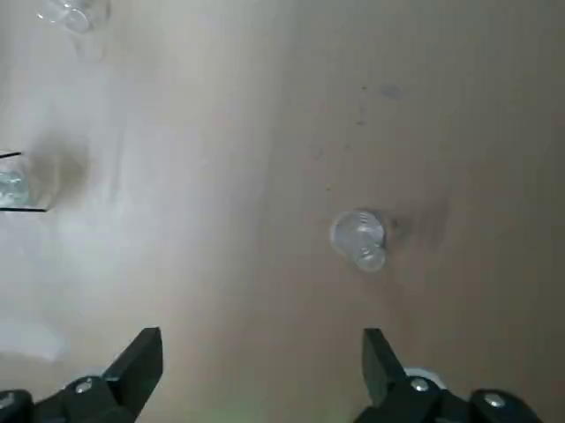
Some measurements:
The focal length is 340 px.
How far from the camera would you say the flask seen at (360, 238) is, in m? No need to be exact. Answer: 0.57 metres
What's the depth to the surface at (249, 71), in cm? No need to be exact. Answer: 56 centimetres
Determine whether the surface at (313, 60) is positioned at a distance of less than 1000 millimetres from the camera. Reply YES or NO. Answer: YES
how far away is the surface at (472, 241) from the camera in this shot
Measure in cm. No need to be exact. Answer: 57 centimetres
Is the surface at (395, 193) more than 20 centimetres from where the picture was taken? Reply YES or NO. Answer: YES
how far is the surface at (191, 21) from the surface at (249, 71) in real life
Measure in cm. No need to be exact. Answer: 13 centimetres
